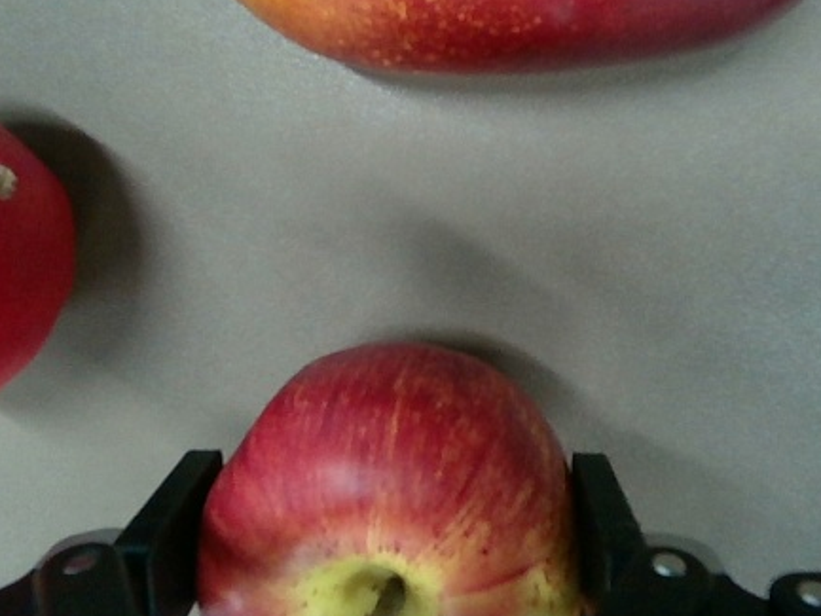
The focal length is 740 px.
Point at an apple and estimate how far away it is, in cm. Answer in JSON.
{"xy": [387, 527], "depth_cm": 11.9}
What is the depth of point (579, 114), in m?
0.166
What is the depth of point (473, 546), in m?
0.119
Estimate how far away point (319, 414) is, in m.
0.129
